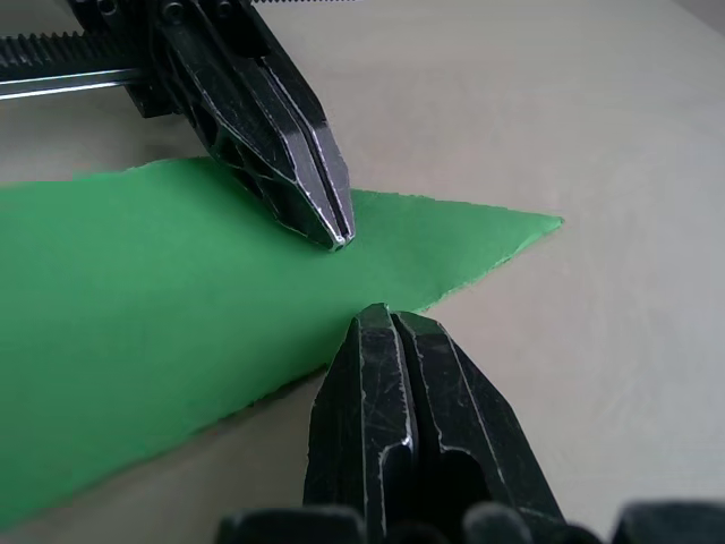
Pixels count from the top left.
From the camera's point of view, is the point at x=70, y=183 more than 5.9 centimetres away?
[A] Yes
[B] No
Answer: [A] Yes
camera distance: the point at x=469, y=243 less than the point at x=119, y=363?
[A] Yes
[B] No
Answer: [B] No
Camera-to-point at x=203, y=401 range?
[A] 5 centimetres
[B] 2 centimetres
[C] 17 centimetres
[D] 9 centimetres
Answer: [D] 9 centimetres
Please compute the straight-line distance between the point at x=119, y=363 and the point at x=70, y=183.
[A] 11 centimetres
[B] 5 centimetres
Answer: [B] 5 centimetres
